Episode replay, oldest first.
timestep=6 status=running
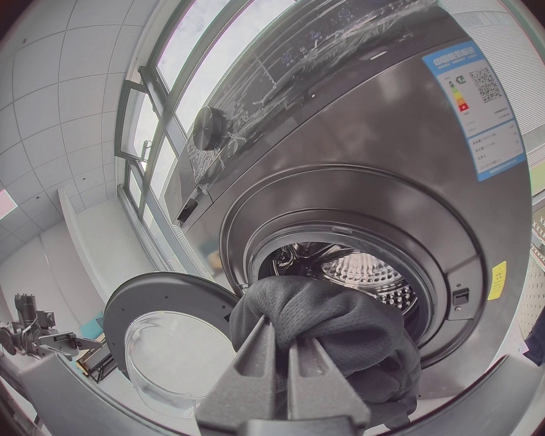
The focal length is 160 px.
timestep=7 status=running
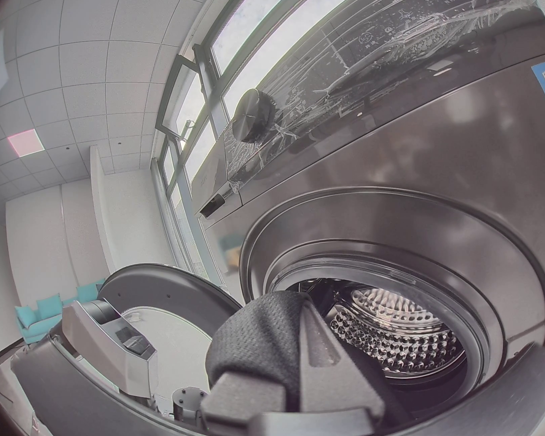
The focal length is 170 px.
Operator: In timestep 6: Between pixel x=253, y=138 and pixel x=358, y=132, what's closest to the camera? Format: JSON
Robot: {"answer": "pixel x=358, y=132"}
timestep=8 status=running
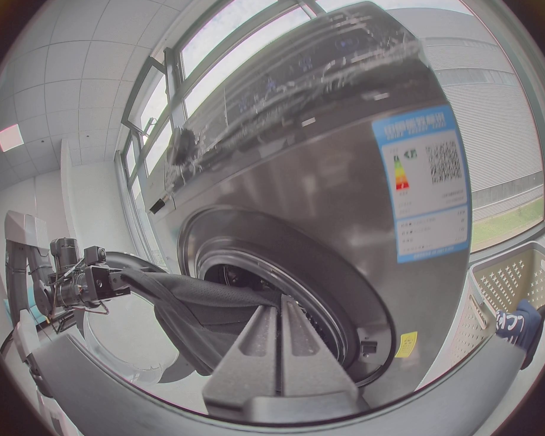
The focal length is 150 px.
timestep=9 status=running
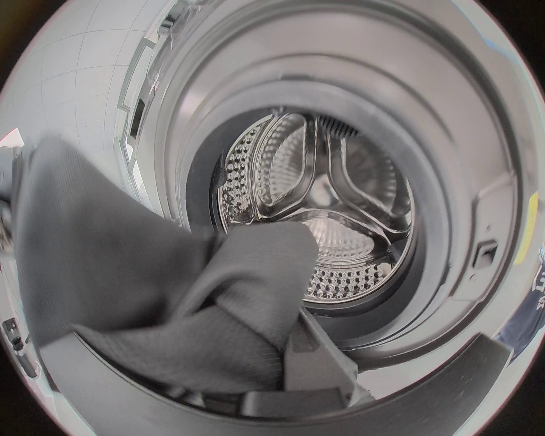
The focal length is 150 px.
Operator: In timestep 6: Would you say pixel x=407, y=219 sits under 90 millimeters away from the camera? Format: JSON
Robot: {"answer": false}
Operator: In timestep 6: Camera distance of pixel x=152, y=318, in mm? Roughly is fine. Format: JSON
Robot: {"answer_mm": 284}
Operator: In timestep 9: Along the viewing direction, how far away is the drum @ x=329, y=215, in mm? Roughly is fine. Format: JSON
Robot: {"answer_mm": 392}
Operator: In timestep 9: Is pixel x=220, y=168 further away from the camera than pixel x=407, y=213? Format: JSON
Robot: {"answer": false}
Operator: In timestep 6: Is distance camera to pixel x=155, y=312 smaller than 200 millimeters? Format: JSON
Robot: {"answer": false}
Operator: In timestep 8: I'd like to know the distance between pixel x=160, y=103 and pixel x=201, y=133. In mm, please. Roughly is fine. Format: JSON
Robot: {"answer_mm": 2283}
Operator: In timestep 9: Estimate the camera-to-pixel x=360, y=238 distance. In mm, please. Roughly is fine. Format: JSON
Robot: {"answer_mm": 366}
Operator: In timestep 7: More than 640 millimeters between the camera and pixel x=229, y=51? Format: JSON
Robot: {"answer": true}
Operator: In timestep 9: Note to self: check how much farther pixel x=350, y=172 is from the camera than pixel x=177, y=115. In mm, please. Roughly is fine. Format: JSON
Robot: {"answer_mm": 187}
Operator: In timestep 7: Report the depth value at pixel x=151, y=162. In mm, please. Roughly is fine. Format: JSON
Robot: {"answer_mm": 3615}
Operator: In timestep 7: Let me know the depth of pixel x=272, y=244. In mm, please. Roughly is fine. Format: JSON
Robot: {"answer_mm": 231}
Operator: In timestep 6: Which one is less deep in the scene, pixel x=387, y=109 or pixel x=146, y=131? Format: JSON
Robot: {"answer": "pixel x=387, y=109"}
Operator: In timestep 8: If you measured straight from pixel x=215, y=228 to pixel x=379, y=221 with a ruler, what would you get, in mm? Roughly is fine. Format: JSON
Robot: {"answer_mm": 203}
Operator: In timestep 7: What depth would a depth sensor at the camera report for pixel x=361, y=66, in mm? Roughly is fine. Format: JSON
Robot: {"answer_mm": 84}
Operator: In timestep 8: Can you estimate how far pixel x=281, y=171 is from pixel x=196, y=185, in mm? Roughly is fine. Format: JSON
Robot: {"answer_mm": 135}
